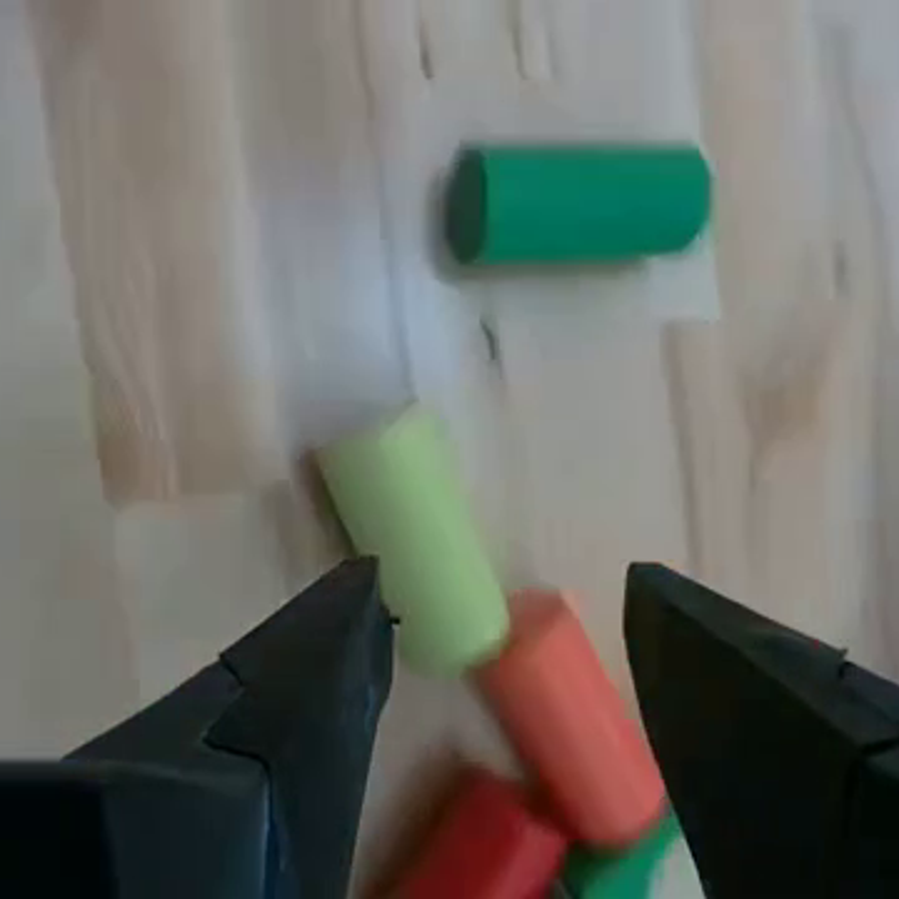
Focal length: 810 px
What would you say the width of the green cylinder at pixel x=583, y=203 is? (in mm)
Roughly 28 mm

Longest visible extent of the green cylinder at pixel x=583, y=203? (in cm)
Roughly 6.6 cm

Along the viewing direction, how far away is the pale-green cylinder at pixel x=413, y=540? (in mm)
Roughly 184 mm

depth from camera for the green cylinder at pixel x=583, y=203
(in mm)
Roughly 193 mm

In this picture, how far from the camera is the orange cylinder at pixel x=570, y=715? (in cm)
Roughly 19.8 cm

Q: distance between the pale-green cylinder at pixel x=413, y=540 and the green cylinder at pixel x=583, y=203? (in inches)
Roughly 3.5 in

